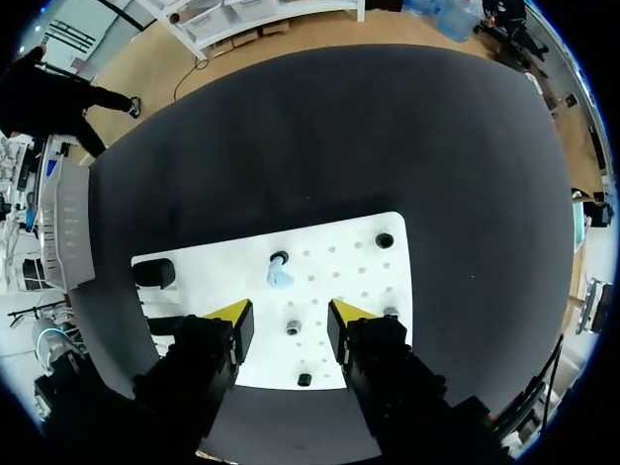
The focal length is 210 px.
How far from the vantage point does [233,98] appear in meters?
0.170

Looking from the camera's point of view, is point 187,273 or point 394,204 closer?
point 394,204

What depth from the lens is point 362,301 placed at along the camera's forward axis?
0.508 feet

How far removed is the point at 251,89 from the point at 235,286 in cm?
18.9

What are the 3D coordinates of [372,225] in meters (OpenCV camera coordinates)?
(0.046, -0.005, 0.151)

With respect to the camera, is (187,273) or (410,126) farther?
(187,273)

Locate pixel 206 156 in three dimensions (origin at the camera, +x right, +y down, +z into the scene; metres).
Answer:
(-0.100, -0.073, 0.175)

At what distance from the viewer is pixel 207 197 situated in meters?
0.176

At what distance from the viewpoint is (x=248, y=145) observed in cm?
16.9

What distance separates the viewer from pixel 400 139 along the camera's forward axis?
0.150 m

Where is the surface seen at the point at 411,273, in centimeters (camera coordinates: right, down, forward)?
(8.3, 3.4, 15.4)

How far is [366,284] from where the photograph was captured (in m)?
0.154

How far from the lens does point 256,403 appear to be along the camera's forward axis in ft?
0.592

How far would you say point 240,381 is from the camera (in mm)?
175

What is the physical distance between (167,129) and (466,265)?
34.4cm

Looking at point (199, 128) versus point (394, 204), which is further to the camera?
point (199, 128)

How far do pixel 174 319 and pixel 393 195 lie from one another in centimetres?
23.5

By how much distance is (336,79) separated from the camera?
0.508ft

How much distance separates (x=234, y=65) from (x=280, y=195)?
136.3 centimetres

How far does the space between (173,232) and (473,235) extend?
28.9 cm

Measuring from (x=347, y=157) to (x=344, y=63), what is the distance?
10.4 cm
